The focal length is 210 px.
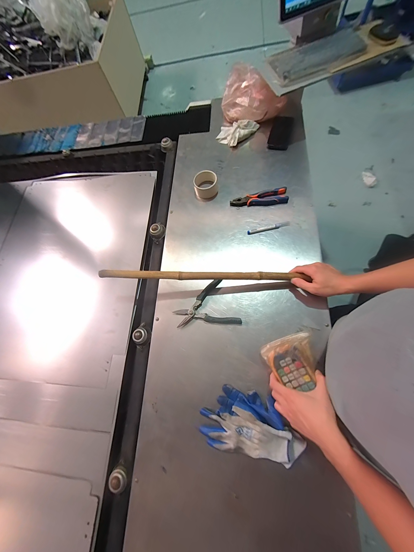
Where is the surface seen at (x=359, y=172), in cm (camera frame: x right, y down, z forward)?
(114.9, -78.2, 160.1)

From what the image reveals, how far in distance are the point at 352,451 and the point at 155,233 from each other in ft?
2.435

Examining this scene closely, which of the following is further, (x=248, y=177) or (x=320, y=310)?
(x=248, y=177)

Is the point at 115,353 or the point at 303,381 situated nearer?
the point at 303,381

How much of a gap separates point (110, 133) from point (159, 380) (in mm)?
1028

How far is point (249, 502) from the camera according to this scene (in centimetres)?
48.5

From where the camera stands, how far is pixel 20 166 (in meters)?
0.938

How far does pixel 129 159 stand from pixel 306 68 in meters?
0.715

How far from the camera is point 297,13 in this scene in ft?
2.098

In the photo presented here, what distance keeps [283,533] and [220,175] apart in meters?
0.999

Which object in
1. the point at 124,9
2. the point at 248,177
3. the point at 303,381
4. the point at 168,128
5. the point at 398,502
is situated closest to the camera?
the point at 398,502

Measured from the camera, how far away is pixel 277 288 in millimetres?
637

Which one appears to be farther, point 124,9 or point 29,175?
point 124,9

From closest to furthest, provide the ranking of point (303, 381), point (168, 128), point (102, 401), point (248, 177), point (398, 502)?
point (398, 502)
point (303, 381)
point (102, 401)
point (248, 177)
point (168, 128)

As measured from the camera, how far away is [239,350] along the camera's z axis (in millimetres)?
598

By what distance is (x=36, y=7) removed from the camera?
129.1 centimetres

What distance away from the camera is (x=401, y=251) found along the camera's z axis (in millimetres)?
1033

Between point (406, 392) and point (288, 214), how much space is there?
22.35 inches

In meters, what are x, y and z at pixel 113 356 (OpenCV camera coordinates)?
(-0.279, 0.240, 0.634)

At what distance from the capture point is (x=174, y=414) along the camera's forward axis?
1.843ft

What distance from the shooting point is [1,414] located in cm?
59.6

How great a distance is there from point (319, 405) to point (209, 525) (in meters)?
0.374

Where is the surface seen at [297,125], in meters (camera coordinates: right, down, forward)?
(0.352, -0.588, 0.828)
